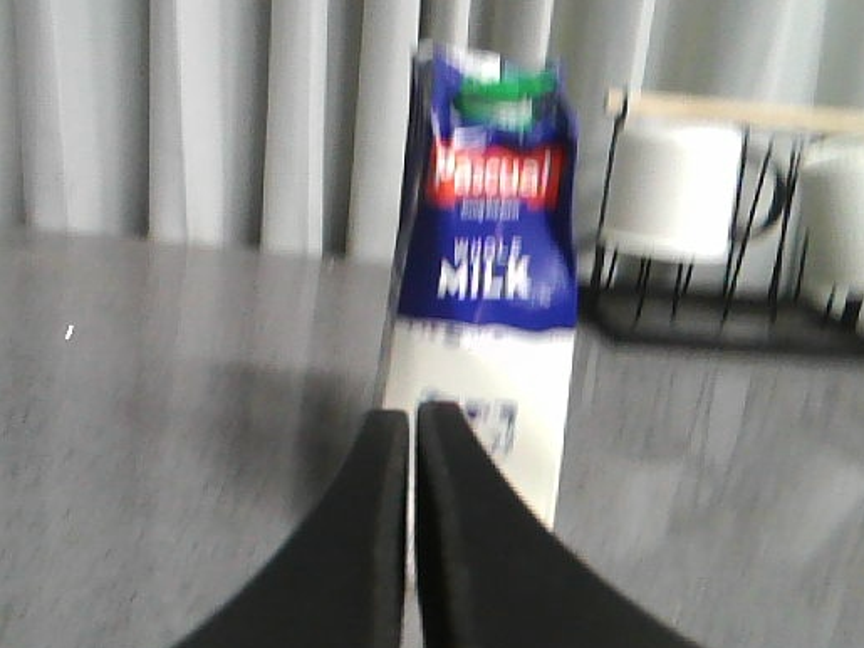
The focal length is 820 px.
<question>Width of the cup near <671, 197> please. (Unit: cm)</question>
<answer>8.9 centimetres</answer>
